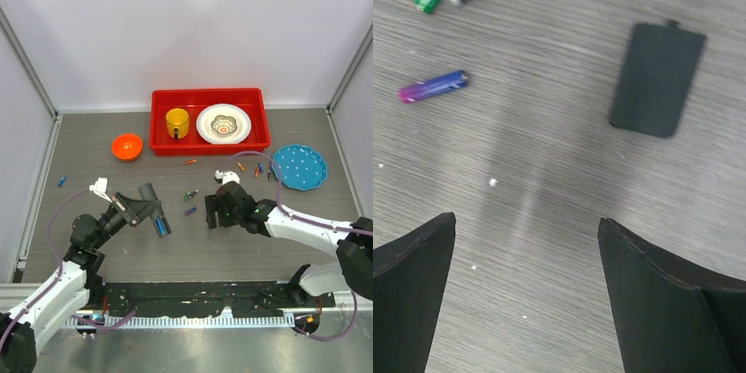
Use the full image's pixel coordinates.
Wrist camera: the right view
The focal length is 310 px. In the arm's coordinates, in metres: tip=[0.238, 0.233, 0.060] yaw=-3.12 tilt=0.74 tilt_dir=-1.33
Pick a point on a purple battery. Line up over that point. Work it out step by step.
Purple battery: pixel (433, 86)
Where the gripper would land: (540, 203)
Error right in the image ≈ -0.064 m
Error up in the image ≈ 0.071 m
Image right, in the arm's axes = (cos(yaw), sin(yaw)) = (cos(-3.12), sin(-3.12)) = (-1.000, -0.022)
Image up, in the arm's axes = (-sin(yaw), cos(yaw)) = (0.022, -1.000)
Move = error right * image right + error up * image up = -0.064 * (-1.000, -0.022) + 0.071 * (0.022, -1.000) = (0.066, -0.070) m
New position = tip + move = (0.238, 0.233) + (0.066, -0.070) = (0.304, 0.163) m
Length of the move = sqrt(0.066^2 + (-0.070)^2) = 0.096 m
Lined up before moving (within 0.02 m)? 0.096 >= 0.02, so no
